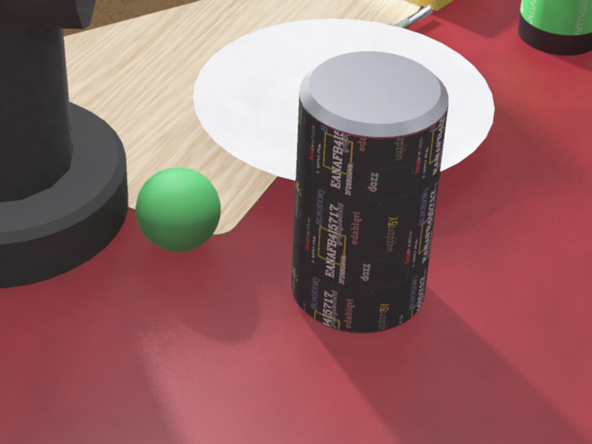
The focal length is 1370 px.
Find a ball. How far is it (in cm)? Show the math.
Pixel: (177, 209)
Opposite edges: (135, 209), (220, 209)
Apparent size = 220 - 135 = 85 px
Real size ~ 4.2 cm
Depth = focal length * real size / apparent size = 1370 * 4.2 / 85 = 67.7 cm
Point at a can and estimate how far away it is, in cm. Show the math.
Pixel: (366, 189)
Opposite edges: (345, 331), (379, 52)
Apparent size = sqrt((379 - 345)**2 + (331 - 52)**2) = 281 px
Real size ~ 13.2 cm
Depth = focal length * real size / apparent size = 1370 * 13.2 / 281 = 64.4 cm
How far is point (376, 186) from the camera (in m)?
0.592
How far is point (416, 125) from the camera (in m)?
0.580
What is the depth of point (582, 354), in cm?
64.7
